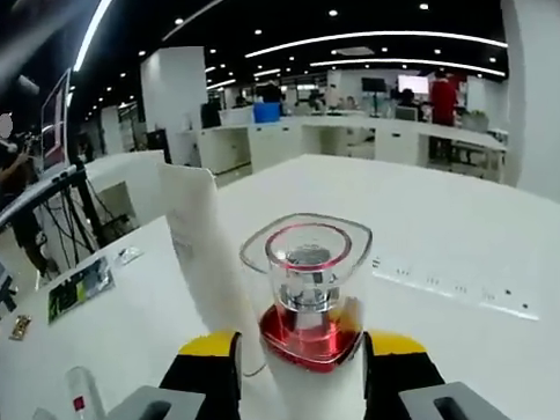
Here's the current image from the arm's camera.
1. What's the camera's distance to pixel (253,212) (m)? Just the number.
0.51
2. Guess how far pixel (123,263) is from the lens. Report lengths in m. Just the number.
0.37
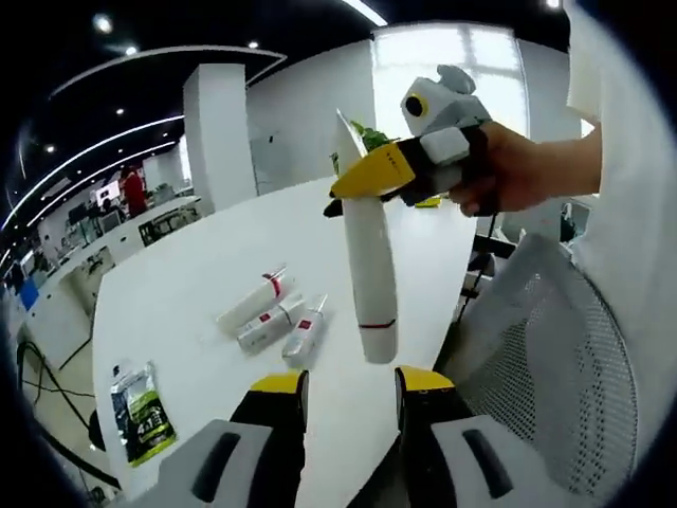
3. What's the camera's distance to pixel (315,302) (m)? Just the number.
0.32
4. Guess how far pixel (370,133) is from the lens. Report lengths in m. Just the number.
1.04
